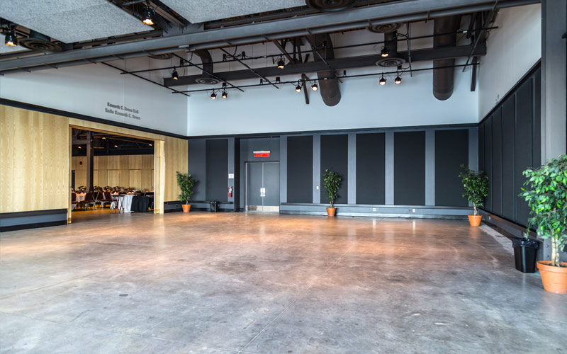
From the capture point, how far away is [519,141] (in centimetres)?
717

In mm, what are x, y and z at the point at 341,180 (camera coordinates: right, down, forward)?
(2440, 133, 14375)

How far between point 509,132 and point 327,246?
197 inches

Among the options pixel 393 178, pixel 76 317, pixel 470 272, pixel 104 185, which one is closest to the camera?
pixel 76 317

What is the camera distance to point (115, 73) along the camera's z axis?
1274 centimetres

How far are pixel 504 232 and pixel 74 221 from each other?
1312 cm

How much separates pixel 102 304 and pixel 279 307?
1987 mm

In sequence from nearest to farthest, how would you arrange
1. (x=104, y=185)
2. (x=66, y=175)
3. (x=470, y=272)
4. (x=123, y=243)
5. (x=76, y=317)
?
(x=76, y=317), (x=470, y=272), (x=123, y=243), (x=66, y=175), (x=104, y=185)

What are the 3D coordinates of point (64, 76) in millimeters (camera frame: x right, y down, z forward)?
(-6892, -3161, 10859)

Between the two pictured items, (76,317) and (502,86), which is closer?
(76,317)

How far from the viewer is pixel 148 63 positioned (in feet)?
46.8

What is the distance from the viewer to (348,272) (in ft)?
16.9

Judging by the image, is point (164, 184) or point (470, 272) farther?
point (164, 184)

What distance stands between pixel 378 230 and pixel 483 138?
527cm

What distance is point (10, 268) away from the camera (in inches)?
213

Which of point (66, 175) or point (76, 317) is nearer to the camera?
point (76, 317)

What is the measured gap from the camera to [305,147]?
49.0 ft

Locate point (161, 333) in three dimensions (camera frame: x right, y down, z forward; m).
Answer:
(-1.10, 1.41, 3.11)

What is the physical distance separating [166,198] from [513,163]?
42.6 ft

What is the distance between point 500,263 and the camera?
583 cm

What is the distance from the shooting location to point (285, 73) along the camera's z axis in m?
12.8

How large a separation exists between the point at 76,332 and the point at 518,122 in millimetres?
8364

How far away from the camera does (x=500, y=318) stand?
11.3 feet
